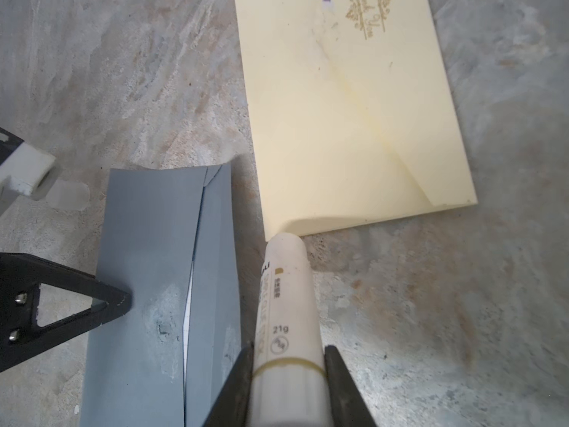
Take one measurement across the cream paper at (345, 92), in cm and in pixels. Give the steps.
Actual size ≈ 11.3 cm
Endpoints: (248, 105), (447, 79)
Size in the image = sqrt((447 - 248)^2 + (105 - 79)^2) = 201 px
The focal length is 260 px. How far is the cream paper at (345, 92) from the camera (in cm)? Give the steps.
Distance = focal length * actual size / size in the image = 260 * 11.3 / 201 = 14.6 cm
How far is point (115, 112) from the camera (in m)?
0.246
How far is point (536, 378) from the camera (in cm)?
10.6
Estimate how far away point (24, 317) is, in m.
0.167
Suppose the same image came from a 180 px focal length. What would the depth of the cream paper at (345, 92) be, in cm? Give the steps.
Distance = focal length * actual size / size in the image = 180 * 11.3 / 201 = 10.1 cm
